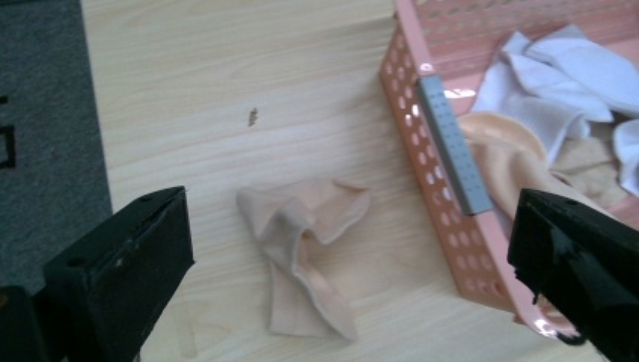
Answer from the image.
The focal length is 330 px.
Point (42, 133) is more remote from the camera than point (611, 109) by sixty-four centimetres.
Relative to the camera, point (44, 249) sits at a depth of eighty-one centimetres.
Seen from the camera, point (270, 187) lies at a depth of twenty-four centimetres.
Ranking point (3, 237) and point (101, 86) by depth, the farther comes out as point (3, 237).
